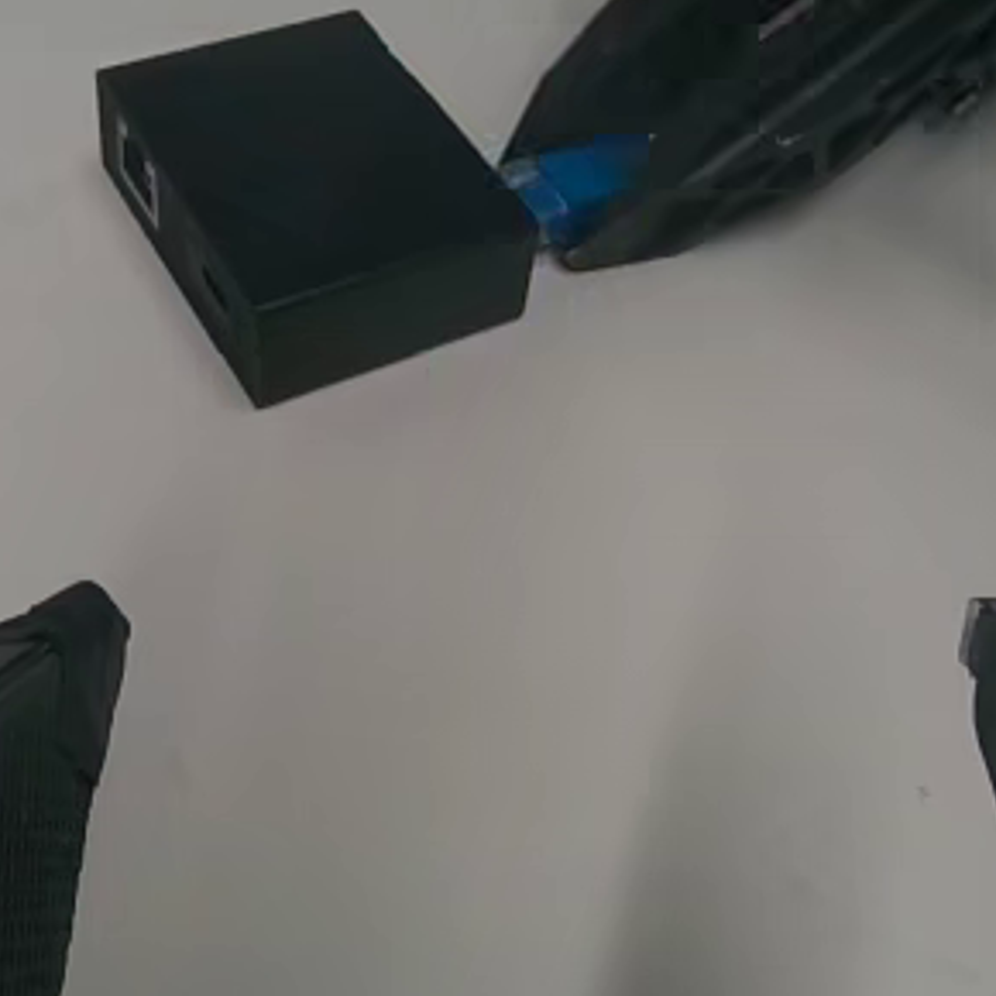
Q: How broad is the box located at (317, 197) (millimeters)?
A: 49 mm, roughly.
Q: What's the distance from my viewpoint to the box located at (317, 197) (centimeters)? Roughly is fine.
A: Maybe 19 cm.
